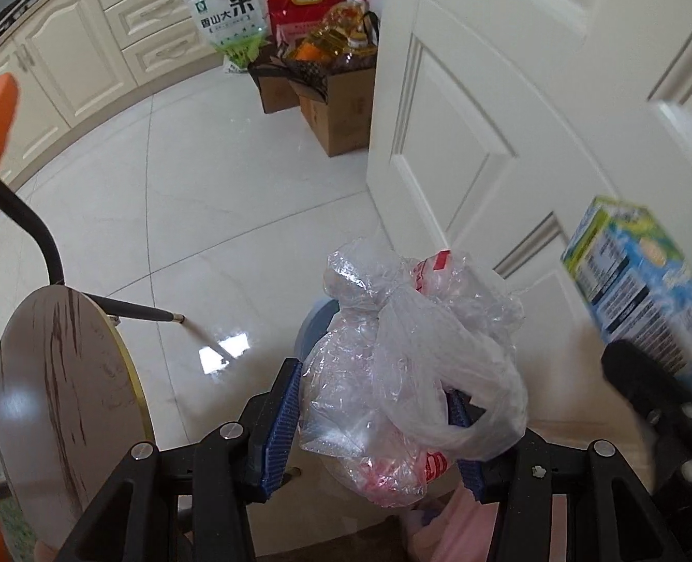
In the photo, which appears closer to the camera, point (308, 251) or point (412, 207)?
point (412, 207)

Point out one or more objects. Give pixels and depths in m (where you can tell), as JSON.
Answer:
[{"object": "rice bag", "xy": [229, 24]}, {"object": "white panelled door", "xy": [524, 81], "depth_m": 0.214}, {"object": "carton", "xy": [653, 298]}]

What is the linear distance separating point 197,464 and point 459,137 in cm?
42.2

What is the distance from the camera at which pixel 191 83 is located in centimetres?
115.4

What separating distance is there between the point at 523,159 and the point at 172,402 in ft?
2.81

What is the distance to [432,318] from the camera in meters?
0.10

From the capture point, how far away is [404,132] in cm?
54.8

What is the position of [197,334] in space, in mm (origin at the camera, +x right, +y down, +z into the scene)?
(-379, 132, 758)

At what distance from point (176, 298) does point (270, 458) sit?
842 millimetres

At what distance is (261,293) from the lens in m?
0.80

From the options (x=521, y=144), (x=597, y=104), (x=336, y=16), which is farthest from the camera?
(x=336, y=16)

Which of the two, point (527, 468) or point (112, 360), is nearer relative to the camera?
point (527, 468)

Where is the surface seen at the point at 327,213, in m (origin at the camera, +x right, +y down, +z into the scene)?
(-0.052, -0.185, 0.877)

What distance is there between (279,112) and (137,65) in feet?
2.47

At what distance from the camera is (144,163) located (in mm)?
983

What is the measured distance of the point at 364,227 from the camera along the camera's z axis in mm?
860

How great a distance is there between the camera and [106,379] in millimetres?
269

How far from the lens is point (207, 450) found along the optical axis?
0.07 metres
